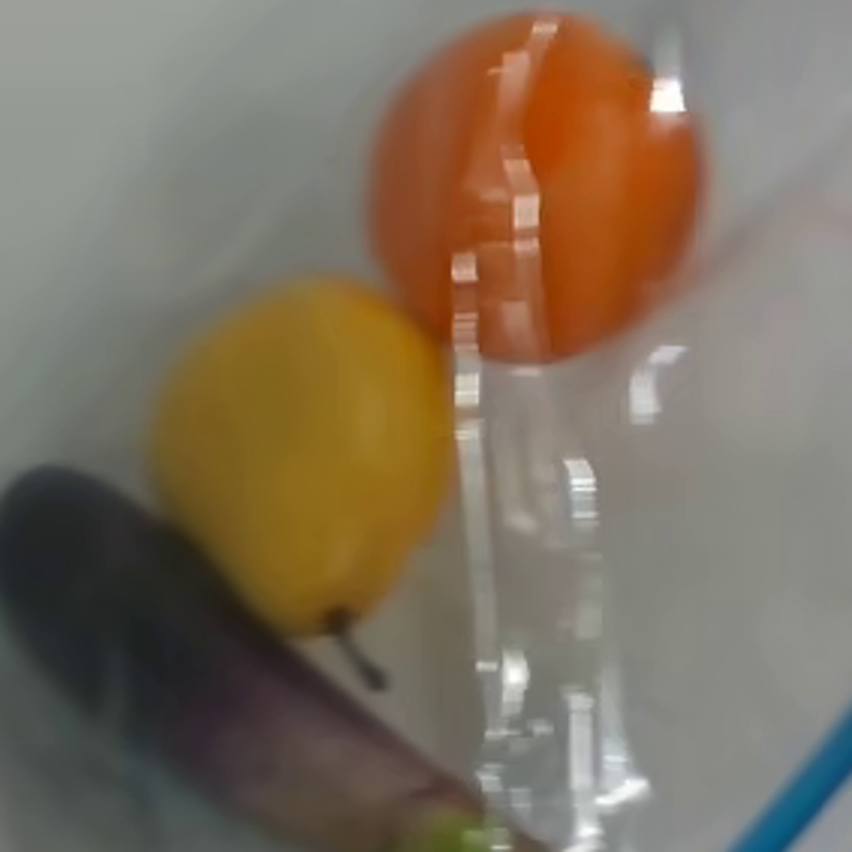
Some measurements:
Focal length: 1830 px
Query: Would a rightward swipe starting at the yellow pear, as seen by the camera, head toward the orange at column 537, row 164?
Result: yes
Query: If I drag the orange at column 537, row 164 straight toward the yellow pear, which way does it move in the image, right or left?
Result: left
